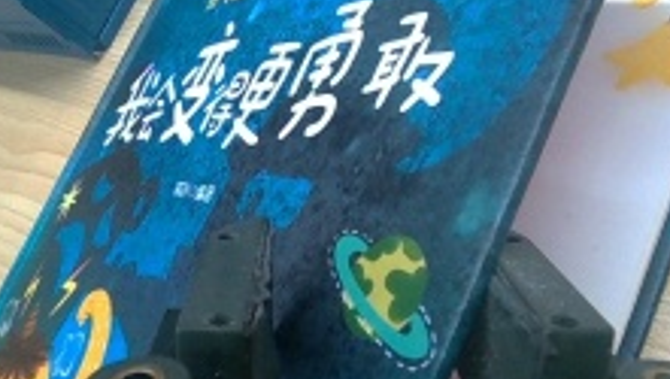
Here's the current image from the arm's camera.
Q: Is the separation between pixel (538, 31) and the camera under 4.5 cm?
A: no
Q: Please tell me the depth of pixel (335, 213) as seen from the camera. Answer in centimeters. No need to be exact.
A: 12 cm
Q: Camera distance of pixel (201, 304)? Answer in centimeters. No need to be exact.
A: 8 cm
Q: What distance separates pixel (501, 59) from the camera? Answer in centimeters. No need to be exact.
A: 10 cm
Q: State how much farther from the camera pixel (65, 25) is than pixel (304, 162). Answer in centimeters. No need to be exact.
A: 15 cm
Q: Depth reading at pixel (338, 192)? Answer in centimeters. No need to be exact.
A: 12 cm
